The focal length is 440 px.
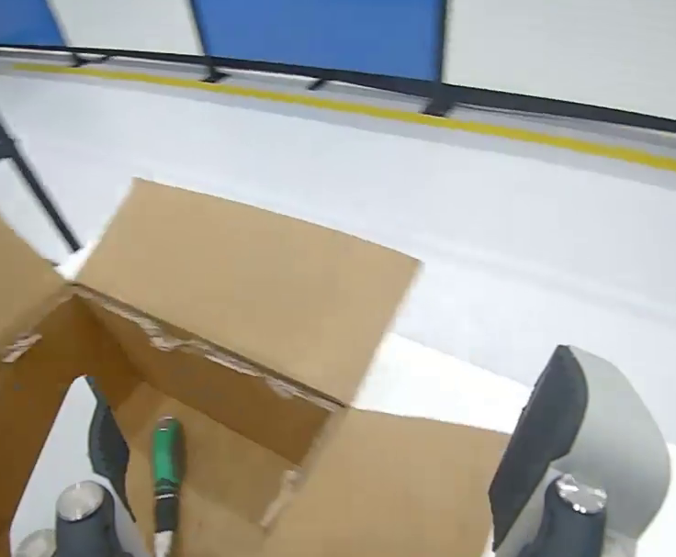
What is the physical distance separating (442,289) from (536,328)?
301 mm

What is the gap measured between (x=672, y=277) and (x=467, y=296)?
65.1cm

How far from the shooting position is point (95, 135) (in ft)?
7.91

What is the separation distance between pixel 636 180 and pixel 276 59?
1908 millimetres

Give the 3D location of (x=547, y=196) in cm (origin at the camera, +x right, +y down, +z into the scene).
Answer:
(77.2, -28.6, 167.7)

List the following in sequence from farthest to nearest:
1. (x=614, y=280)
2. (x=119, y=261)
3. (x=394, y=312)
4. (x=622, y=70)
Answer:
(x=622, y=70)
(x=614, y=280)
(x=119, y=261)
(x=394, y=312)

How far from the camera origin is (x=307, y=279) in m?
0.33

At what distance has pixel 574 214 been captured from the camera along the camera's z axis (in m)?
1.60

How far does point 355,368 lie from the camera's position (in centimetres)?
28.9

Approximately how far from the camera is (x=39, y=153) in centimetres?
232.0

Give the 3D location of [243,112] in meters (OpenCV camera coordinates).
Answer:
(-0.515, -0.844, 2.424)

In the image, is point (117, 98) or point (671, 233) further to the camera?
point (117, 98)

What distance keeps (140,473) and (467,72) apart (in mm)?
2198

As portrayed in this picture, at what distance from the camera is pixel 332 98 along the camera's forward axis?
2.42 m

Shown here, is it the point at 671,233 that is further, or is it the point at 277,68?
the point at 277,68

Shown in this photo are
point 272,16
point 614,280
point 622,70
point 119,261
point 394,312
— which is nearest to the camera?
point 394,312

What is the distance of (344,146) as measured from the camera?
6.789 ft

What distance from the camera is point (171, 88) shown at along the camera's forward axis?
2.77m

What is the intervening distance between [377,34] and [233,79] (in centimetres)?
92.8

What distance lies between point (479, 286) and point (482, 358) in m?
0.28

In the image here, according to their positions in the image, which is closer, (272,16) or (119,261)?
(119,261)

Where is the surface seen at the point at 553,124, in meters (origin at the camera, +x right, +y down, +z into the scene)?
(0.947, -0.668, 2.023)

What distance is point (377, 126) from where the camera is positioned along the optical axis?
7.102 feet
